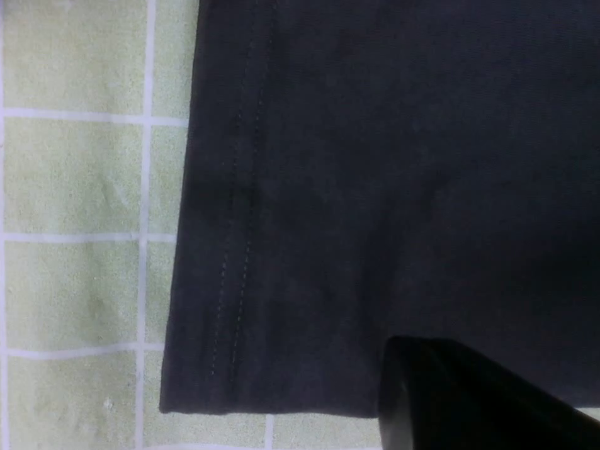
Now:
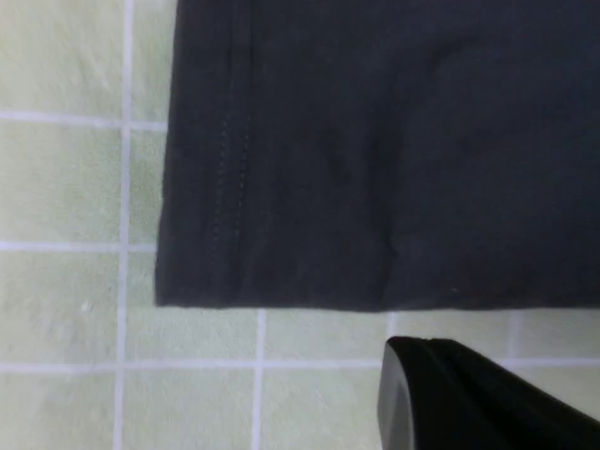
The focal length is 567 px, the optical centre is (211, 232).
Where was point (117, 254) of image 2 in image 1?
[134, 352]
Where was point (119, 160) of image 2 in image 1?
[138, 271]
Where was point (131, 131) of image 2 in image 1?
[147, 242]
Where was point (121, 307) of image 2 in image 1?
[140, 400]
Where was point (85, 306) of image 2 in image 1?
[109, 399]
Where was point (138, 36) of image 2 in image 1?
[155, 162]
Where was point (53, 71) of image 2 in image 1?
[78, 196]
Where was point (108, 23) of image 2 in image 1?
[127, 152]
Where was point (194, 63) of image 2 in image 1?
[205, 189]
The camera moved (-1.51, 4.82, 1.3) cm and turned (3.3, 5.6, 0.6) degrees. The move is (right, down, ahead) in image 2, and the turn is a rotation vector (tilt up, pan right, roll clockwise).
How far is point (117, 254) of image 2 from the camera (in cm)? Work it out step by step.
Same point in image 1: (134, 352)
Lens distortion: small
Without the rotation = (134, 352) rotated by (-3.3, -5.6, -0.6) degrees = (77, 390)
Disparity in y = 390 − 254 = 136 px
Pixels from centre = 390 − 232 = 158 px
Depth = (focal length × move down − pixels from centre × move ahead) ÷ disparity = (567 × 4.82 − 158 × 1.3) ÷ 136 = (2732.94 − 205.4) ÷ 136 = 2527.54 ÷ 136 = 18.6 cm
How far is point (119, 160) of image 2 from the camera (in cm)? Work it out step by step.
Same point in image 1: (138, 271)
Lens distortion: small
Without the rotation = (138, 271) rotated by (-3.3, -5.6, -0.6) degrees = (81, 306)
Disparity in y = 306 − 160 = 146 px
Pixels from centre = 306 − 232 = 74 px
Depth = (focal length × move down − pixels from centre × move ahead) ÷ disparity = (567 × 4.82 − 74 × 1.3) ÷ 146 = (2732.94 − 96.2) ÷ 146 = 2636.74 ÷ 146 = 18.1 cm
